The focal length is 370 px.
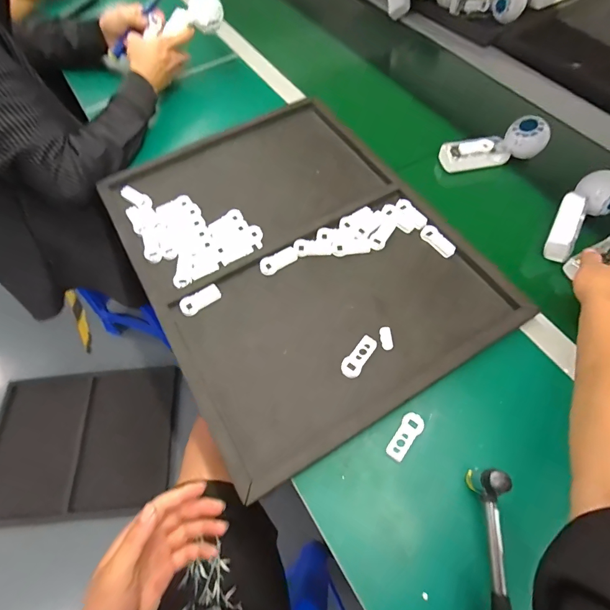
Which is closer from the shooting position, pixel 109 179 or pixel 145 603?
pixel 145 603

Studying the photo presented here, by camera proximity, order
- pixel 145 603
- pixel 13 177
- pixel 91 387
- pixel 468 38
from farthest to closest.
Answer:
pixel 91 387
pixel 468 38
pixel 13 177
pixel 145 603

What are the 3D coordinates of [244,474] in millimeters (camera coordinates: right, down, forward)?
(-65, 182, 399)

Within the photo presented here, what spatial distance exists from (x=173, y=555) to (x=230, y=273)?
0.336m

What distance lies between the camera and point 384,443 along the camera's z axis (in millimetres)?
429

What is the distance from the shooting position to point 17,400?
1.107 metres

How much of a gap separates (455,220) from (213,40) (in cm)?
62.2

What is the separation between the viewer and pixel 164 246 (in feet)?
1.818

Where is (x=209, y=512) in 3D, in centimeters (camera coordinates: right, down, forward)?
(-9.8, 21.4, 38.1)

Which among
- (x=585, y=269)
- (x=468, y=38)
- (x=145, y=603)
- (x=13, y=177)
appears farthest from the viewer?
(x=468, y=38)

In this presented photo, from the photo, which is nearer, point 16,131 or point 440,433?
point 440,433

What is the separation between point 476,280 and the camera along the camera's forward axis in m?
0.507

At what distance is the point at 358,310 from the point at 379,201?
18.9 centimetres

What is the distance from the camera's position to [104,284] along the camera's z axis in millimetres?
878

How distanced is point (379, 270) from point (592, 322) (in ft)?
0.825

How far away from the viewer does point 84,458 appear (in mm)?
1100

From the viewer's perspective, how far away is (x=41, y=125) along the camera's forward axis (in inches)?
21.37

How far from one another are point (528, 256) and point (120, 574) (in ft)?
2.138

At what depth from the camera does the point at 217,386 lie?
44.8cm

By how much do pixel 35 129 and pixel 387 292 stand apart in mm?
547

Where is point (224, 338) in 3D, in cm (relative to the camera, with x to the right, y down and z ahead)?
(-10.4, 4.3, 48.1)

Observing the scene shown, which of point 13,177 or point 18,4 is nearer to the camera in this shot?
point 13,177

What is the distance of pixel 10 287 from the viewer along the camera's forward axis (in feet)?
2.364
